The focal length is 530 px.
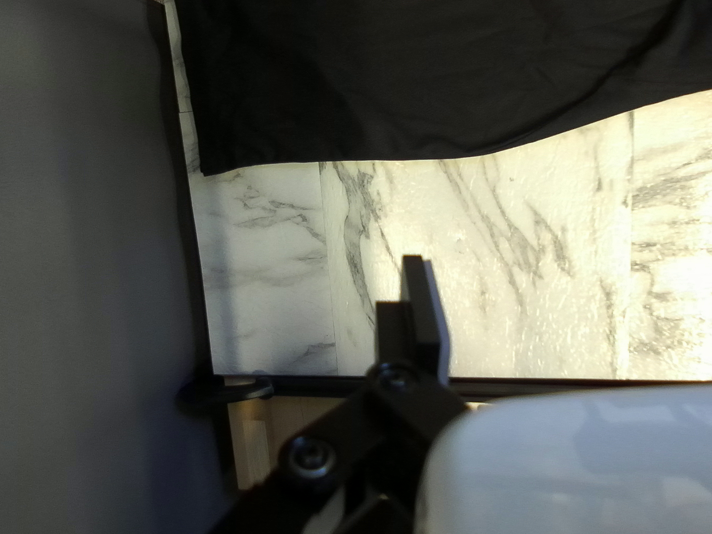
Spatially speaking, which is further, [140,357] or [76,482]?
[140,357]

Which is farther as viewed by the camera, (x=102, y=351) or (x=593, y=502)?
(x=102, y=351)

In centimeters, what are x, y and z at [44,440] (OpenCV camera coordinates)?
(-26.3, 14.7, 44.8)

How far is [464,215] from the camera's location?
548mm

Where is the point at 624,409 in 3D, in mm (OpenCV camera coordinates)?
(38, 20, 74)

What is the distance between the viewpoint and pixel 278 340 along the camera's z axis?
2.040 feet

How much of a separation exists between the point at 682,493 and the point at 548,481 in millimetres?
15

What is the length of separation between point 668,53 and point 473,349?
1.079 ft

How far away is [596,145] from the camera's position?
50.7 centimetres

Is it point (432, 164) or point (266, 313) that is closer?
point (432, 164)

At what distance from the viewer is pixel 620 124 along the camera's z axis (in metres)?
0.499

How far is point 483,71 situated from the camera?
519 mm

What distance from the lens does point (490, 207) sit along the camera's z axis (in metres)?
0.540

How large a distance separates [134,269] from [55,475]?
0.206m

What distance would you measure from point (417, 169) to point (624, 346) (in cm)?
27.5

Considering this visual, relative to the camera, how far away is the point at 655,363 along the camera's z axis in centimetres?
53.1

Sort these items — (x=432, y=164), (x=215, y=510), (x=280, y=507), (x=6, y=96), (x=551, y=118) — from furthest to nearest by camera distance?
(x=215, y=510)
(x=432, y=164)
(x=551, y=118)
(x=6, y=96)
(x=280, y=507)

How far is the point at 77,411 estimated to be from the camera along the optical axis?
48.3 cm

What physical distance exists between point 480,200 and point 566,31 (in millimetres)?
171

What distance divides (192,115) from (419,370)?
557 mm

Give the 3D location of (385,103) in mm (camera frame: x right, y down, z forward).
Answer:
(30, -165, 544)

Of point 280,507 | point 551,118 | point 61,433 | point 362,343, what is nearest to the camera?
point 280,507

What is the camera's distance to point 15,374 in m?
0.423
